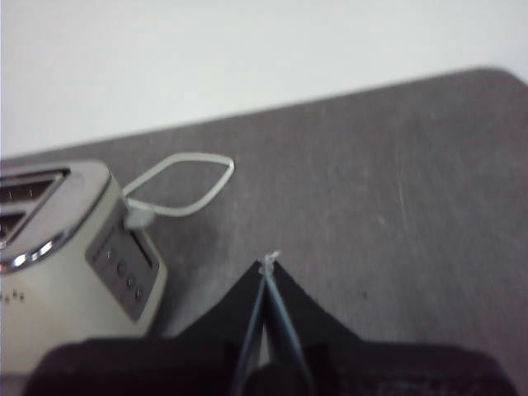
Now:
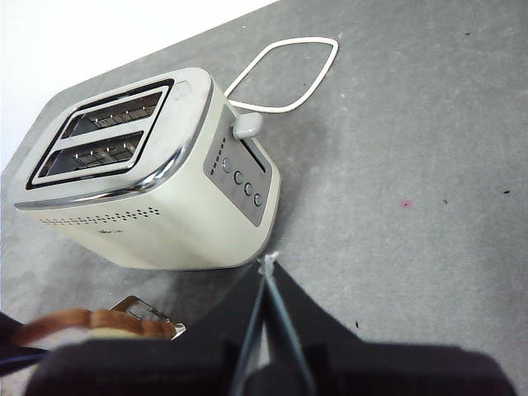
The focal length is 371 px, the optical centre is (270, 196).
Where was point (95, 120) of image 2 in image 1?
out of view
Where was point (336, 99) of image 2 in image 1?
[229, 209]
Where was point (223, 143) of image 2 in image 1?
[111, 232]
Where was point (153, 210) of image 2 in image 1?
[18, 294]
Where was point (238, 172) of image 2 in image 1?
[122, 264]
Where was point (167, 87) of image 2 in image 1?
[61, 176]
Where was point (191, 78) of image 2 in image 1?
[89, 170]
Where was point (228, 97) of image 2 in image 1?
[127, 196]
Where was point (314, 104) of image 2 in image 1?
[209, 212]
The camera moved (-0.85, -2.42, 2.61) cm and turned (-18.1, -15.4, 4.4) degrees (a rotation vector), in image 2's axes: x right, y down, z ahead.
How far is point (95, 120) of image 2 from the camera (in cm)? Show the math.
Same point in image 1: out of view, so can't triangulate
Depth ≈ 42.4 cm
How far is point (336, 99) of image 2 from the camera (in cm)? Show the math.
Same point in image 1: (229, 209)
Lens distortion: small
With the camera's turn undone = (229, 209) rotated by (18.1, 15.4, -4.4) degrees = (327, 87)
Shift in y = 87 − 99 = -12 px
Pixels from centre = 87 − 196 = -109 px
Depth = (focal length × move down − pixels from centre × move ahead) / shift = (371 × (-2.42) − (-109) × 2.61) / (-12) = (-897.82 − (-284.49)) / (-12) = -613.33 / (-12) = 51.1 cm
